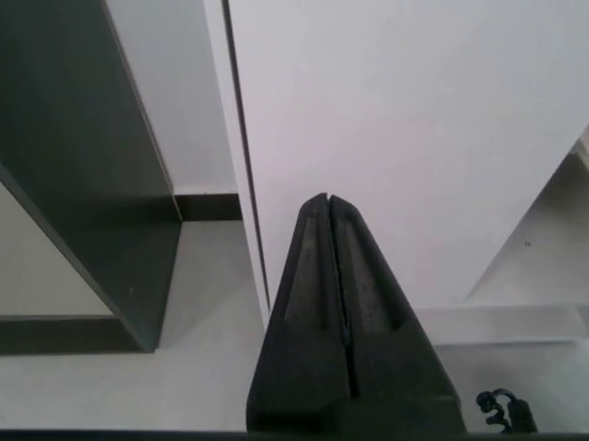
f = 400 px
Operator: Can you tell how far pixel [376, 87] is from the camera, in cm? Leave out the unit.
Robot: 22.3
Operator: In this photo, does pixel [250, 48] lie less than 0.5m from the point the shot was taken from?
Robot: yep
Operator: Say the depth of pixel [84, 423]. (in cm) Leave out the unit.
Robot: 49.9
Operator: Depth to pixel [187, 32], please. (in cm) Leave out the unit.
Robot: 43.3
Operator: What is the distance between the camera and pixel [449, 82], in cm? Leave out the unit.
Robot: 22.3
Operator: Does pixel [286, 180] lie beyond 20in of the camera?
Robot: nope
